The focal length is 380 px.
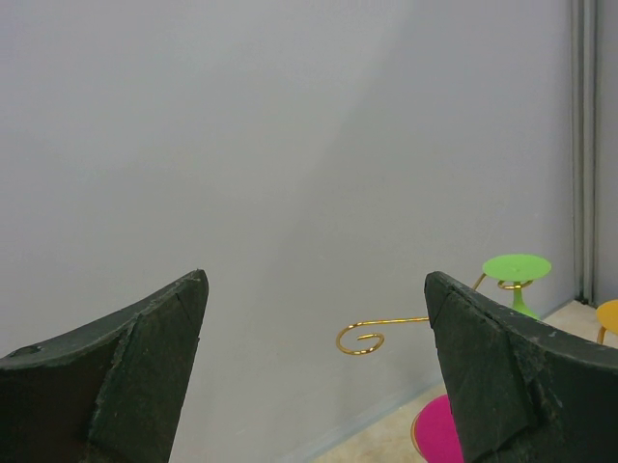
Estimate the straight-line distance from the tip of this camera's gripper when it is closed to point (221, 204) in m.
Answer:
0.362

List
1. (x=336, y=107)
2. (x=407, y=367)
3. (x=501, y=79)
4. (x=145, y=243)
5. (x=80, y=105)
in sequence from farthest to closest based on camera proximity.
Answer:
(x=407, y=367)
(x=501, y=79)
(x=336, y=107)
(x=145, y=243)
(x=80, y=105)

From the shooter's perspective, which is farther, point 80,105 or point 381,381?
point 381,381

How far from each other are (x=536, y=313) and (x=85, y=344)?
0.872 m

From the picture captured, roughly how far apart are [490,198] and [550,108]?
20.0 centimetres

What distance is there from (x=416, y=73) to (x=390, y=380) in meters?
0.512

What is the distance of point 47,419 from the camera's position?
0.063 metres

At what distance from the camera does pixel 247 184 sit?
494 millimetres

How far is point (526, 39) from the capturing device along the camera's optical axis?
616 millimetres

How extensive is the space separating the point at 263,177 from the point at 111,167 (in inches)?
7.05

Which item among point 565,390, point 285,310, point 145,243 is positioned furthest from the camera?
point 285,310

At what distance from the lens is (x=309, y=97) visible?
49.7 cm

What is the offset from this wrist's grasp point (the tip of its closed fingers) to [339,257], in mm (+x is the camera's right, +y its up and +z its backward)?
(37, -19, -424)

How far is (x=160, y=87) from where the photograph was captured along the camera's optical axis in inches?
16.75

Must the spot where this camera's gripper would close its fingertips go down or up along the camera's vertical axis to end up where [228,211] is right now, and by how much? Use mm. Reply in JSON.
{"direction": "up", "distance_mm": 46}

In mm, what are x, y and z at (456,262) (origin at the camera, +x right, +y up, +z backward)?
(252, -55, -667)

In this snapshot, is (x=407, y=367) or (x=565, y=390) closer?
(x=565, y=390)

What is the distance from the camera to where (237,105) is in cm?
46.3

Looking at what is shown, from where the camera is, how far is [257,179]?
1.632ft

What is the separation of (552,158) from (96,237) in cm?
76.5

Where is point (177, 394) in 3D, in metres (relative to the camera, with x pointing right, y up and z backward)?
(-0.044, -0.052, -0.119)

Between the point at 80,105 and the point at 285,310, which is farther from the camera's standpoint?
the point at 285,310

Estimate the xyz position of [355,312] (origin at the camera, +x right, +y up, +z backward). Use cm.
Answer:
(6.7, -12.9, -60.8)

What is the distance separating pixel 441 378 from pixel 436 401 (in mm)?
435

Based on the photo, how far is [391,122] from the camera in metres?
0.554

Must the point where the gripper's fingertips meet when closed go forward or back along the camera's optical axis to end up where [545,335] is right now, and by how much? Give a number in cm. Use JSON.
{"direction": "back", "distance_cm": 6.6}

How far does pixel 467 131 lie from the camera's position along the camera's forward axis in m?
0.612
